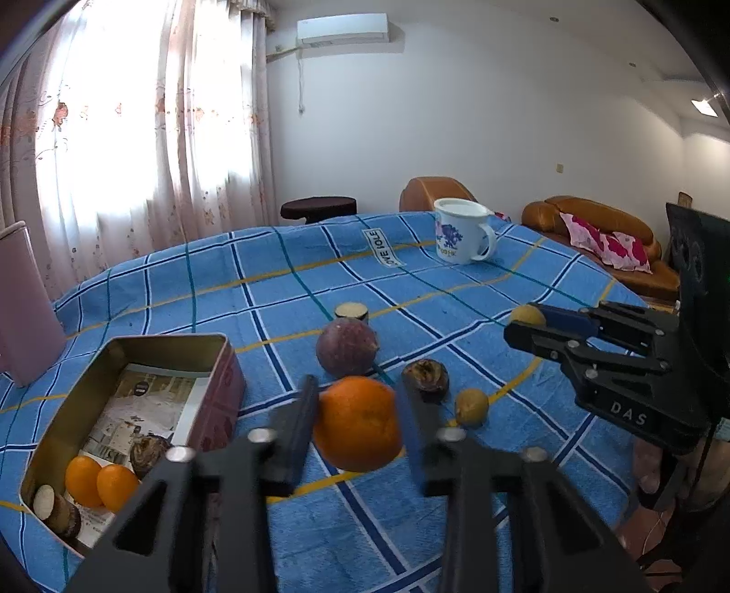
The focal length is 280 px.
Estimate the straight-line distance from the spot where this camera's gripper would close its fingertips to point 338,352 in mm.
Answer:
78

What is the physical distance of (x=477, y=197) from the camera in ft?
7.479

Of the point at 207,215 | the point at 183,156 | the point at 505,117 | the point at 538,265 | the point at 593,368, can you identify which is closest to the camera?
the point at 593,368

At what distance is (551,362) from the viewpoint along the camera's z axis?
0.714 feet

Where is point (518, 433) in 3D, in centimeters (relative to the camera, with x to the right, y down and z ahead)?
(11.8, 8.9, 16.5)

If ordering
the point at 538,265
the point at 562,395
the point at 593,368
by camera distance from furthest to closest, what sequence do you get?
the point at 538,265, the point at 562,395, the point at 593,368

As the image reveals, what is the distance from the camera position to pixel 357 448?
10.5 centimetres

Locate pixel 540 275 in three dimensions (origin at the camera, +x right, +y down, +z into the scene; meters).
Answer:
(0.288, -0.058, 0.367)

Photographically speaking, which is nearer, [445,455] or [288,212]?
[445,455]

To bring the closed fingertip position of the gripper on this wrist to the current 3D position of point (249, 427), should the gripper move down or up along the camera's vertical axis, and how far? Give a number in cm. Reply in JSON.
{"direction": "down", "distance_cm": 5.0}

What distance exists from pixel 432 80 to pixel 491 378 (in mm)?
2674

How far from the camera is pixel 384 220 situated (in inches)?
19.30

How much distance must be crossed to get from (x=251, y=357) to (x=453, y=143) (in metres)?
2.577

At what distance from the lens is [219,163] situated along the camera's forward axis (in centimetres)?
152.1

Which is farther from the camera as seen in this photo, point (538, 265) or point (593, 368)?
point (538, 265)

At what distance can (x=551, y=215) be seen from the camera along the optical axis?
6.291ft

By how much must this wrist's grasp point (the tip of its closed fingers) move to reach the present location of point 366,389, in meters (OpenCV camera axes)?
(0.004, -0.002, -0.014)

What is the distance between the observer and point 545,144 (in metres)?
1.906

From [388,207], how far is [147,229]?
1.993 m

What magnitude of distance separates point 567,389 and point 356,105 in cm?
259.8

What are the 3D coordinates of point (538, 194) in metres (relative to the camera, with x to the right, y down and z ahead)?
(1.808, -1.175, 2.163)

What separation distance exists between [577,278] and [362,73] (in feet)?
8.332

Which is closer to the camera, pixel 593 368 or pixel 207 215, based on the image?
pixel 593 368

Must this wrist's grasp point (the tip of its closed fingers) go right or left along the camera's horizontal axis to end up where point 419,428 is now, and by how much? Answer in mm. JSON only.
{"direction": "right", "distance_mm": 19}

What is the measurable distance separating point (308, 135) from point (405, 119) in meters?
0.880

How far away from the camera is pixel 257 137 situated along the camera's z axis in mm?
1870

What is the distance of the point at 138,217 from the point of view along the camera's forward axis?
36.82 inches
